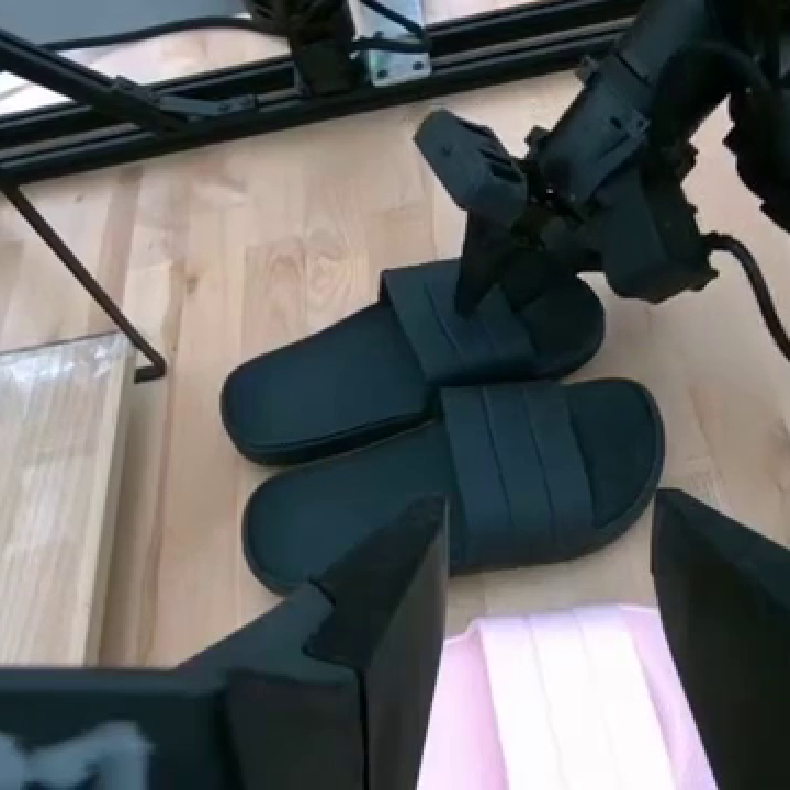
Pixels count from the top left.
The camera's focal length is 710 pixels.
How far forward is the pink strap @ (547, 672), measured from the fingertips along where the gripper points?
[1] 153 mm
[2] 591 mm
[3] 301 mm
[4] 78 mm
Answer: 1
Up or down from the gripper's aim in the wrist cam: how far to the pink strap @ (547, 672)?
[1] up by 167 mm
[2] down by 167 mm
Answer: 2
